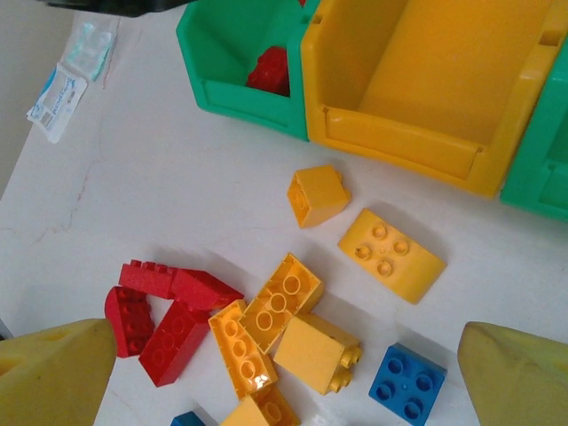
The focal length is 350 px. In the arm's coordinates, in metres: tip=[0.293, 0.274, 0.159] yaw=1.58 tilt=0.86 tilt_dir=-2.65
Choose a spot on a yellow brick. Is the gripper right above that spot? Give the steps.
Yellow brick: pixel (390, 254)
Where the gripper would land: (396, 321)
Error right in the picture ≈ 0.003 m
Error up in the picture ≈ 0.039 m
Picture right, in the arm's axes = (cos(yaw), sin(yaw)) = (cos(1.58), sin(1.58)) = (-0.009, 1.000)
Picture up, in the arm's axes = (-sin(yaw), cos(yaw)) = (-1.000, -0.009)
Move = error right · picture right + error up · picture up = 0.003 · (-0.009, 1.000) + 0.039 · (-1.000, -0.009) = (-0.039, 0.003) m
Target = tip + move = (0.293, 0.274) + (-0.039, 0.003) = (0.254, 0.277) m
Length of the move = √((-0.039)² + 0.003²) = 0.039 m
Lined up (within 0.02 m)? 0.039 ≥ 0.02, so no
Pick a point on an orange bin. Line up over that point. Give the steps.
Orange bin: pixel (417, 151)
Where the gripper would land: (396, 321)
Error right in the picture ≈ 0.027 m
Error up in the picture ≈ 0.092 m
Picture right, in the arm's axes = (cos(yaw), sin(yaw)) = (cos(1.58), sin(1.58)) = (-0.009, 1.000)
Picture up, in the arm's axes = (-sin(yaw), cos(yaw)) = (-1.000, -0.009)
Move = error right · picture right + error up · picture up = 0.027 · (-0.009, 1.000) + 0.092 · (-1.000, -0.009) = (-0.092, 0.026) m
Target = tip + move = (0.293, 0.274) + (-0.092, 0.026) = (0.201, 0.300) m
Length of the move = √((-0.092)² + 0.026²) = 0.096 m
Lined up before the move (within 0.02 m)? 0.096 ≥ 0.02, so no
